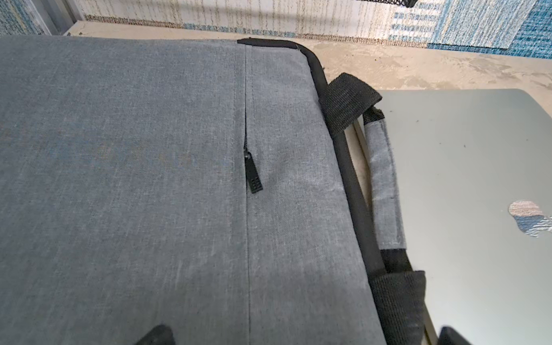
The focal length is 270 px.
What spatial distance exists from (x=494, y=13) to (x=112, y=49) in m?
0.479

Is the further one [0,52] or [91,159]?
[0,52]

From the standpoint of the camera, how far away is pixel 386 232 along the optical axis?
0.166 metres

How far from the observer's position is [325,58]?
348 millimetres

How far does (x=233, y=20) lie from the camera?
0.397 meters

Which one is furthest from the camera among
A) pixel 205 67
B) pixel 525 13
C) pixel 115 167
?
pixel 525 13

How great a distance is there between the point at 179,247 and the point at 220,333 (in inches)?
1.89

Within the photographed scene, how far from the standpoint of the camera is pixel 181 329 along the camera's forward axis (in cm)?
12.5

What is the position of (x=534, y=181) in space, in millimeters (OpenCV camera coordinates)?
(217, 6, 198)

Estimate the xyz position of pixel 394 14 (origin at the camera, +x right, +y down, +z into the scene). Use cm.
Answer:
(16.8, -20.8, 37.2)

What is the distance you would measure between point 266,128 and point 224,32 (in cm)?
23.1

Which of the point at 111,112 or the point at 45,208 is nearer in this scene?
the point at 45,208

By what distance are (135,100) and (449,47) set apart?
1.402ft

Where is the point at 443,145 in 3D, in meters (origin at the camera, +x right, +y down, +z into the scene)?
(0.151, -0.023, 0.226)

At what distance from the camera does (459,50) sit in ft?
1.290

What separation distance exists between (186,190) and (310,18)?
0.318 meters

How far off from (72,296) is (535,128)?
381mm

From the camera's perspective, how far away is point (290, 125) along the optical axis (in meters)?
0.214

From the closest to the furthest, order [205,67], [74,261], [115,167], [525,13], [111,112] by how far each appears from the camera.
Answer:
[74,261] < [115,167] < [111,112] < [205,67] < [525,13]

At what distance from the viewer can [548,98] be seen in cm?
29.6

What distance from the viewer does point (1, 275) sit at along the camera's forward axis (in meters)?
0.142

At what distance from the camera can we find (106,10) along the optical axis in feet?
1.332

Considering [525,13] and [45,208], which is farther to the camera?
[525,13]
